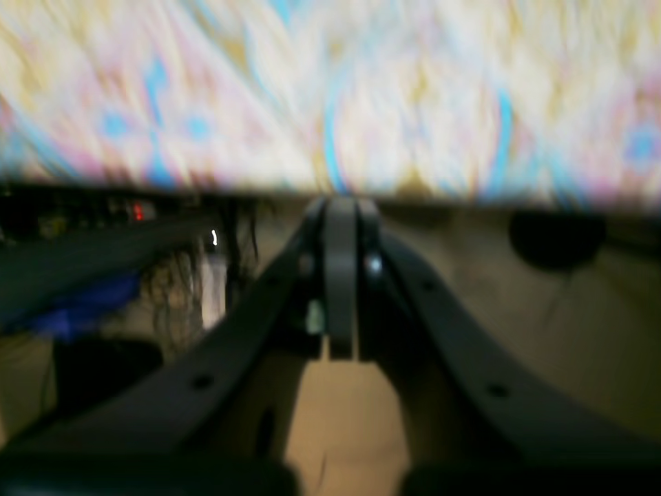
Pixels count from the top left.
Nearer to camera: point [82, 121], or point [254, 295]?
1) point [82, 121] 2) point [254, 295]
2
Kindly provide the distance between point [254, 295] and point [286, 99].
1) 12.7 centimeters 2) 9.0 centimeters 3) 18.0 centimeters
1
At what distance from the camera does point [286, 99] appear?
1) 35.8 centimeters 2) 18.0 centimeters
2
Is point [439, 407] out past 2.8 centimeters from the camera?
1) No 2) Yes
2
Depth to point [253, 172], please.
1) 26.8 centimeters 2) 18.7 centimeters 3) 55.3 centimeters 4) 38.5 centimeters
2
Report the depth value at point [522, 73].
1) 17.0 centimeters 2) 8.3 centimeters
1
